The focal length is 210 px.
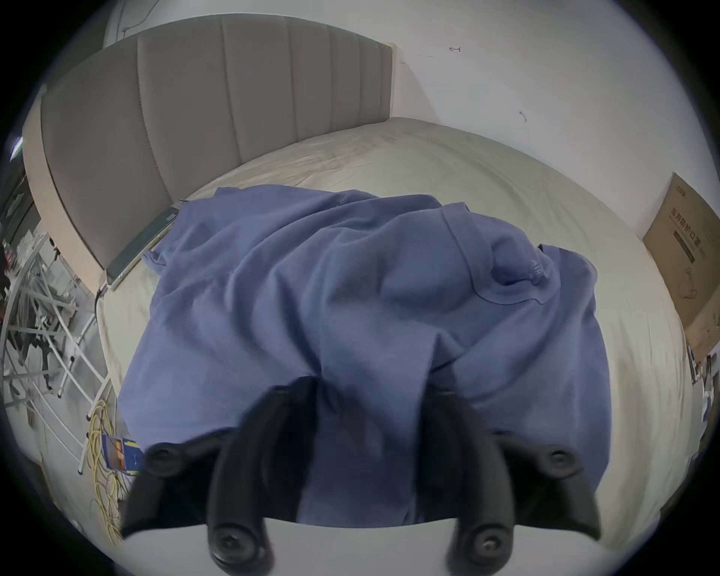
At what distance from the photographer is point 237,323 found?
0.143 m

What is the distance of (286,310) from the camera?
5.76 inches

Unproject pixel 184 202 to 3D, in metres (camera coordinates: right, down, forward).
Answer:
(-0.268, -0.132, 0.234)

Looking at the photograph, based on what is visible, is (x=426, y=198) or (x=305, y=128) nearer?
(x=426, y=198)

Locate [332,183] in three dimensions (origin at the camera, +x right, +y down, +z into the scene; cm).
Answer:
(-3.4, -12.8, 23.8)

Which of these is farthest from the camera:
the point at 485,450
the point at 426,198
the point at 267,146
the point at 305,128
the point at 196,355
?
the point at 305,128

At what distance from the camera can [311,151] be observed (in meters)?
0.340

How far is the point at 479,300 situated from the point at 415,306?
5.7cm

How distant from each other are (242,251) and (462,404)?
21.2cm

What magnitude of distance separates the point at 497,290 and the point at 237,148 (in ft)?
1.513

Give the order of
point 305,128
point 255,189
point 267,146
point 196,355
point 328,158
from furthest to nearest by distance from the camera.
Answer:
point 305,128
point 267,146
point 328,158
point 255,189
point 196,355

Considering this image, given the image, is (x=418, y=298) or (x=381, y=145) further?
(x=381, y=145)

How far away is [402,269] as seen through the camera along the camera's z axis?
0.486 ft

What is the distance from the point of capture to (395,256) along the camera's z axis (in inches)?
5.92

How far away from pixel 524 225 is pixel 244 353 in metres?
0.313

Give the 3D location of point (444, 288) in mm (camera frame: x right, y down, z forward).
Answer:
(60, 0, 145)

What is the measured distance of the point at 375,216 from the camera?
193 millimetres

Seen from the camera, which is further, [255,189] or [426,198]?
[255,189]

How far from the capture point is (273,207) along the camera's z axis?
0.219 meters

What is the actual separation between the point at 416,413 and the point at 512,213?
0.257 meters

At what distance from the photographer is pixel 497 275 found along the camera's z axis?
6.28 inches

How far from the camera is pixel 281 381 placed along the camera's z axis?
123mm

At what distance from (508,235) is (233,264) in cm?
25.0
